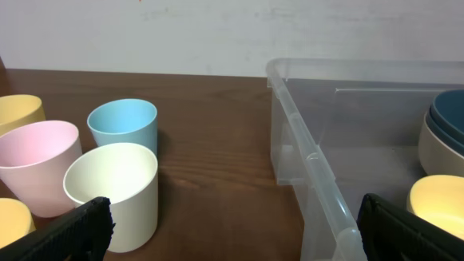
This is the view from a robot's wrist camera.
The container seen at [351, 104] is located 31 centimeters from the end effector's fingertips.
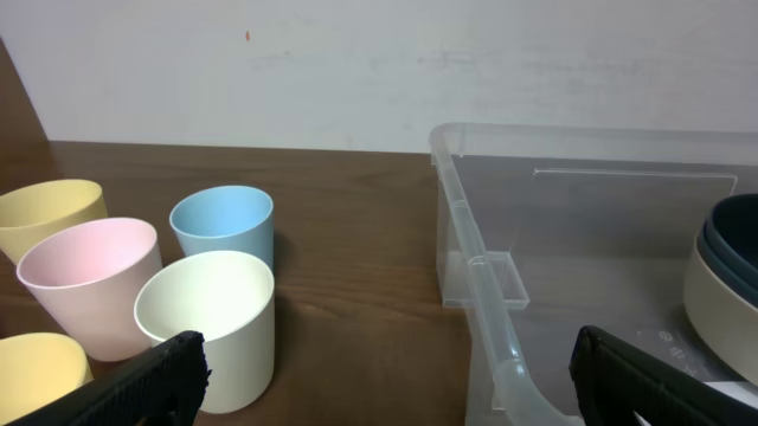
The container seen at [575, 205] is located 32 centimeters from the end effector's fingertips.
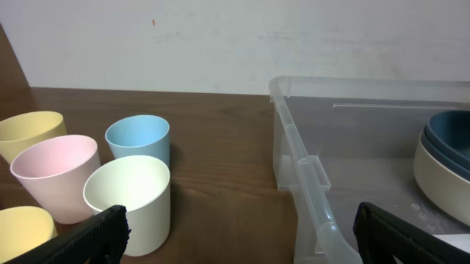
The yellow bowl seen at [26, 222] is located 21 centimeters from the end effector's fingertips.
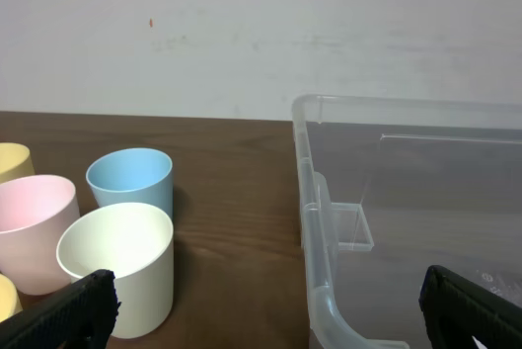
The container seen at [436, 179] is located 34 centimeters from the end effector's fingertips.
